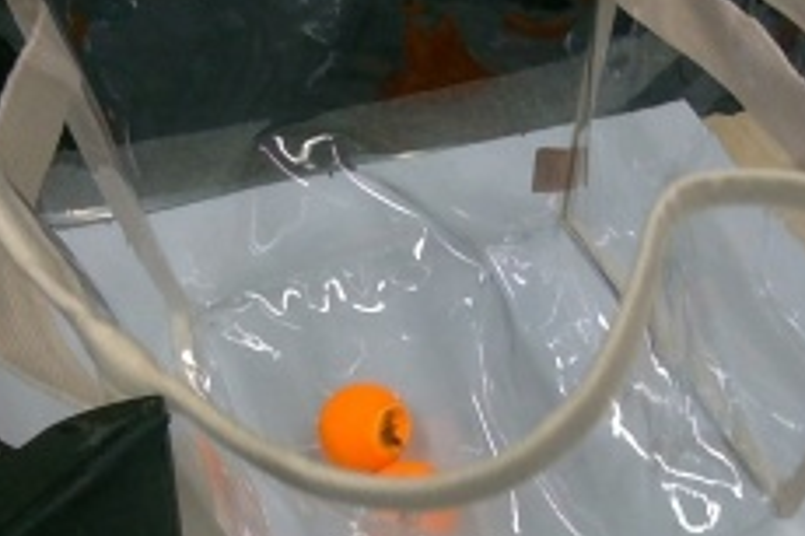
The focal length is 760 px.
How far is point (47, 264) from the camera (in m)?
0.14
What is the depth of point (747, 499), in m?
0.35
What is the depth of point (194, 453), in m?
0.34
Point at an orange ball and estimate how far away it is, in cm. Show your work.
Position in the image: (362, 418)
Edge pixels: (320, 427), (411, 427)
Size in the image = 411 − 320 = 91 px
Real size ≈ 4.0 cm
Distance = focal length × real size / size in the image = 760 × 4.0 / 91 = 33.4 cm
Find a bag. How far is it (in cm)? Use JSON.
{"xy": [418, 197], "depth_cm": 43.6}
